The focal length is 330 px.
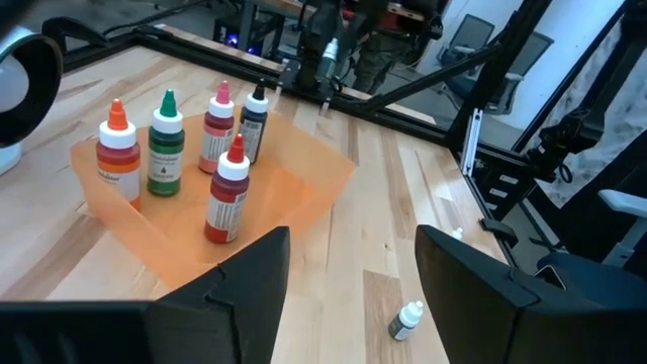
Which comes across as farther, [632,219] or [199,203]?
[632,219]

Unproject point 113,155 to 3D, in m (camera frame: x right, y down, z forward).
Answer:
(-0.185, -0.026, 0.283)

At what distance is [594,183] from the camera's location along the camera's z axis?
2175 mm

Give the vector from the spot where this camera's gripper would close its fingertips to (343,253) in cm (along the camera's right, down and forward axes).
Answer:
(1.1, 6.2, 28.4)

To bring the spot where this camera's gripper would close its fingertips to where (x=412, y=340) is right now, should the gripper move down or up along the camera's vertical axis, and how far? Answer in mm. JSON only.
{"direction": "down", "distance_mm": 137}

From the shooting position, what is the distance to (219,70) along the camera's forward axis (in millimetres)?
714

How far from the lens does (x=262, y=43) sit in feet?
9.20

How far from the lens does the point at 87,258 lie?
0.939 feet

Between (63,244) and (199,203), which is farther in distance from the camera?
(199,203)

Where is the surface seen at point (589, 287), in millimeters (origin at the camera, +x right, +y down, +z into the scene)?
(846, 328, 1037)

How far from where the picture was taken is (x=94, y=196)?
296mm

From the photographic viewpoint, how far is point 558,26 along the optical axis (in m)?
3.15

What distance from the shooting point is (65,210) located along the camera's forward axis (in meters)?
0.32

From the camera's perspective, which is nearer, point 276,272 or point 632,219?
point 276,272

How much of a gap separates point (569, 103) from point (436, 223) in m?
3.09

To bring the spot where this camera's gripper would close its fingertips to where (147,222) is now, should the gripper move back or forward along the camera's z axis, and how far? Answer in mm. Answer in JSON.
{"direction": "forward", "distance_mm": 141}

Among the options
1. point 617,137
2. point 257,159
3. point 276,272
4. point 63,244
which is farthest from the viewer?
point 617,137

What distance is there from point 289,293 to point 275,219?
0.341ft

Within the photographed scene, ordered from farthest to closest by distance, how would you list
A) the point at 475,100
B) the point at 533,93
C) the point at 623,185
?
the point at 533,93 > the point at 623,185 > the point at 475,100

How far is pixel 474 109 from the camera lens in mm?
728

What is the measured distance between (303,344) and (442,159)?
55.3 cm

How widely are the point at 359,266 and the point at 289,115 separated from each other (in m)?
0.37

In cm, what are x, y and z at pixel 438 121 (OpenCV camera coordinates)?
(29.7, -16.8, 86.5)

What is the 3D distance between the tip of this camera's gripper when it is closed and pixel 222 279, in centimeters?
5.2

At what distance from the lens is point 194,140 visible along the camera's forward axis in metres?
0.41

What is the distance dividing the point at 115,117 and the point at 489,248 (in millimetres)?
511

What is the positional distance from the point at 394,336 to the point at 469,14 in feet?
14.46
